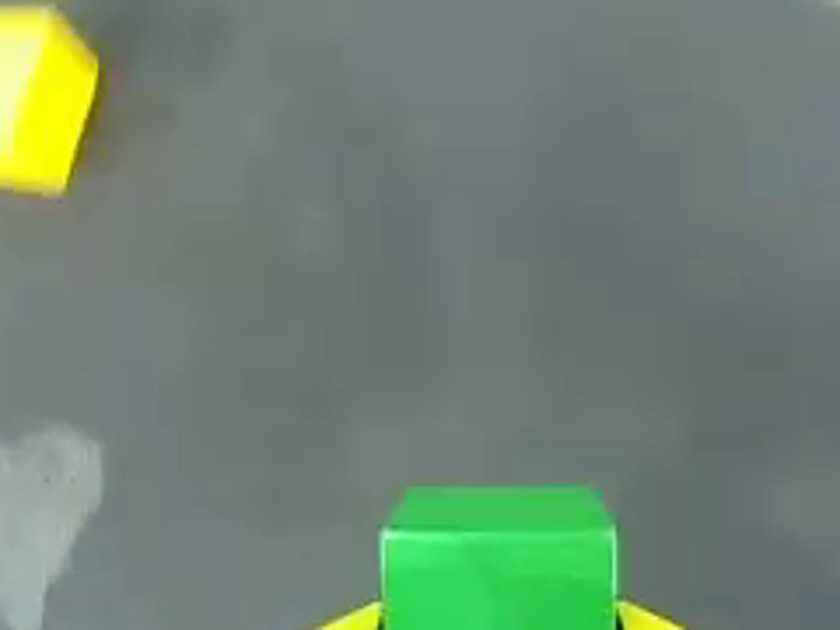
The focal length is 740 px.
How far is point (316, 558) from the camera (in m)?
0.157
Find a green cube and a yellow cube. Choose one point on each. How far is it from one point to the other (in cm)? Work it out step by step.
Green cube: pixel (498, 579), depth ~ 9.7 cm
Yellow cube: pixel (19, 75), depth ~ 13.3 cm
Gap in the image plane ~ 14.8 cm
Depth gap = 13.3 - 9.7 = 3.6 cm
Total distance = sqrt(gap in the image plane**2 + depth gap**2) = sqrt(14.8**2 + 3.6**2) = 15.2 cm
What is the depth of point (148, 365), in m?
0.158
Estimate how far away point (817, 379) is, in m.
0.170
